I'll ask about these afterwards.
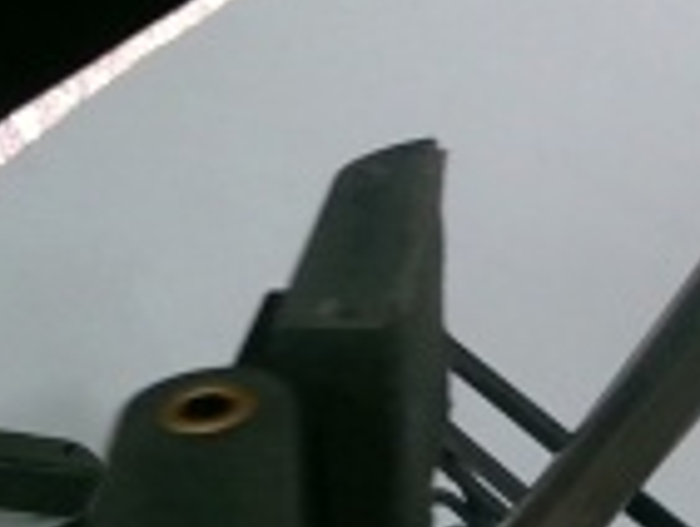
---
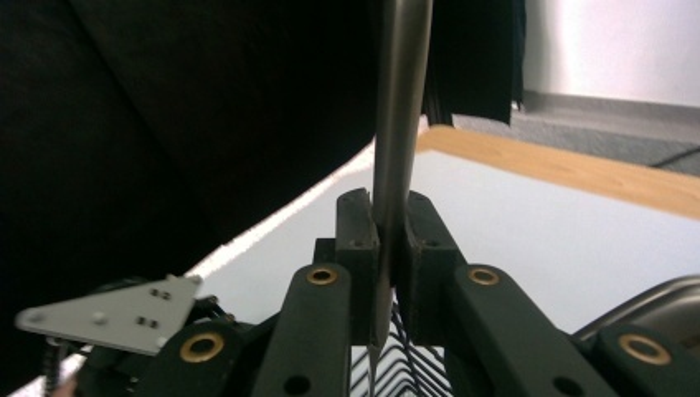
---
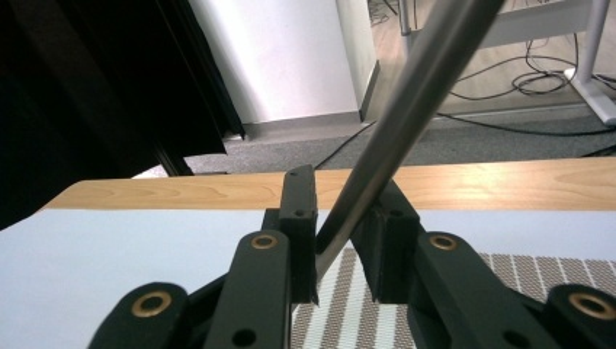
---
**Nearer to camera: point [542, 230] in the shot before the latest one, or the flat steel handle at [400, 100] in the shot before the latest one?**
flat steel handle at [400, 100] in the shot before the latest one

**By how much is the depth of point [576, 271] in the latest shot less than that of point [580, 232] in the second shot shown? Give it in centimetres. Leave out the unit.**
13.4

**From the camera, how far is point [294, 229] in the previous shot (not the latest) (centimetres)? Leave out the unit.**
44.9

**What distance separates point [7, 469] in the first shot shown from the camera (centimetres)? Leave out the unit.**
29.1

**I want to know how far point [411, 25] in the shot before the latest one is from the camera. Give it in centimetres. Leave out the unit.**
6.7

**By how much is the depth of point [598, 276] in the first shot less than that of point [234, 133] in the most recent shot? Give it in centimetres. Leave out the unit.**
174.3

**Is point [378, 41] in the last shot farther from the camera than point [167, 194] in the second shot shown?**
yes

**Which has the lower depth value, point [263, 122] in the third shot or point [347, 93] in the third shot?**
point [347, 93] in the third shot

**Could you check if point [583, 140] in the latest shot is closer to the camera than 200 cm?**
yes

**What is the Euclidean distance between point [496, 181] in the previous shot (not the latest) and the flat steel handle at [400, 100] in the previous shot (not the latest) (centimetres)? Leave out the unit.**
38.4

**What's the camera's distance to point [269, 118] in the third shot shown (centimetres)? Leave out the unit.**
193.9

